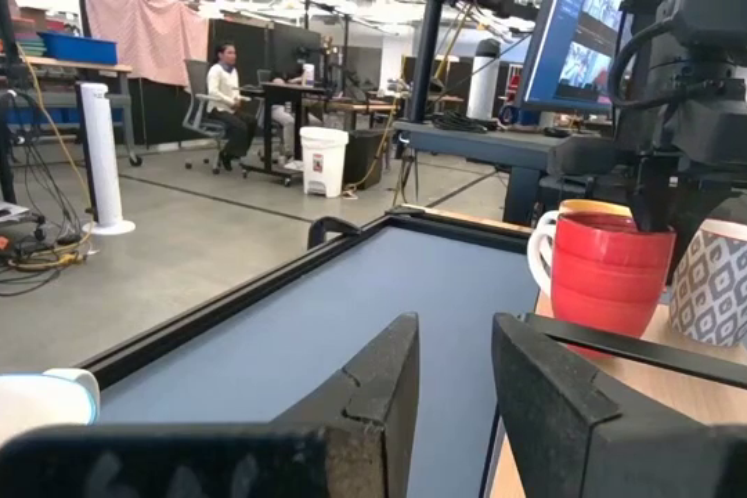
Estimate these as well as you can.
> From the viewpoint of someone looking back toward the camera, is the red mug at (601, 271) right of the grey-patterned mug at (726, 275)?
Yes
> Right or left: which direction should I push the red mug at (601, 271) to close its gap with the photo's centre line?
Left
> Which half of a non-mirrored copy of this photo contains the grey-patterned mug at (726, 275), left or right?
Right
